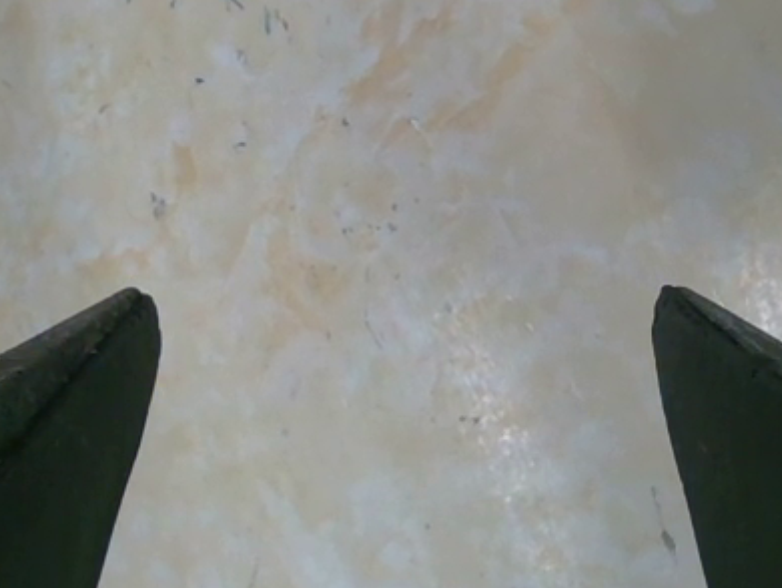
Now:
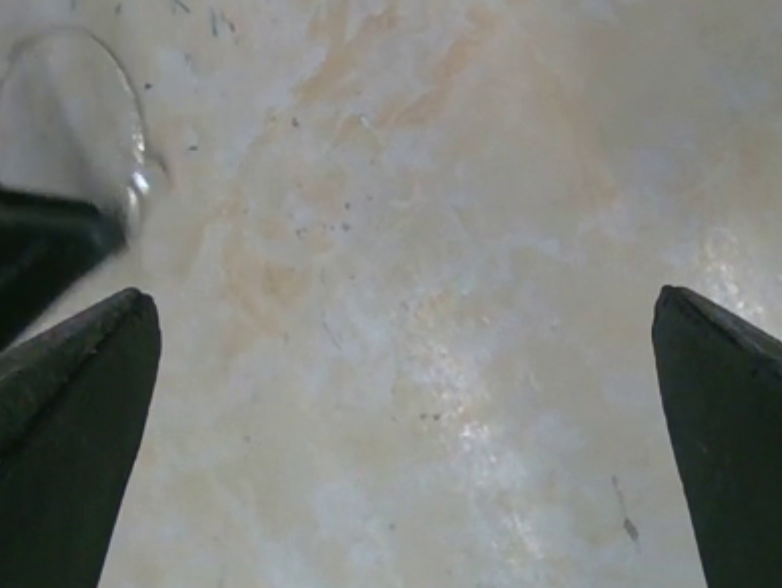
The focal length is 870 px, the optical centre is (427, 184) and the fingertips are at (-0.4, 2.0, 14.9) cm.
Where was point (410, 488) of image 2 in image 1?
[446, 489]
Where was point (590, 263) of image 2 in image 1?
[637, 274]
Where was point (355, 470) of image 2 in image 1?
[393, 469]
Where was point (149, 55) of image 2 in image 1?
[202, 50]
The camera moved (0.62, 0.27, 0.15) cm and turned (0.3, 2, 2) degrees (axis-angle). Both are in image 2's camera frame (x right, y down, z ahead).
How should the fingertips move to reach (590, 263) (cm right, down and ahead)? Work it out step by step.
Same point in image 1: (637, 274)
Lens distortion: small
Without the rotation = (637, 274) rotated by (-0.3, -2, -2) degrees = (608, 271)
Disparity in x = 608 - 590 = 18 px
Pixels from centre = 608 - 427 = 181 px
Depth = (focal length * move right - pixels from centre * move ahead) / disparity = (870 * 0.62 - 181 * 0.15) / 18 = (539.4 - 27.15) / 18 = 512.25 / 18 = 28.5 cm
Right of the camera = (x - centre x) * depth / focal length = (590 - 427) * 28.5 / 870 = 5.3 cm
Down from the camera = (y - centre y) * depth / focal length = (263 - 184) * 28.5 / 870 = 2.6 cm
Offset = (right, down, depth) - fingertips = (5.3, 2.6, 28.5) - (-0.4, 2.0, 14.9) = (5.7, 0.6, 13.6) cm
Is that point where the fingertips would close? no
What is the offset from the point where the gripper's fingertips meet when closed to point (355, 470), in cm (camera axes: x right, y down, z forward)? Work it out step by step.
Same point in image 1: (393, 469)
Lens distortion: small, but the point shifts too little to triangulate reliably
Depth by eye: about 33.1 cm
Right of the camera = (x - centre x) * depth / focal length = (355 - 427) * 33.1 / 870 = -2.7 cm
Down from the camera = (y - centre y) * depth / focal length = (470 - 184) * 33.1 / 870 = 10.9 cm
Offset = (right, down, depth) - fingertips = (-2.7, 10.9, 33.1) - (-0.4, 2.0, 14.9) = (-2.3, 8.9, 18.2) cm
Is that point where the fingertips would close? no
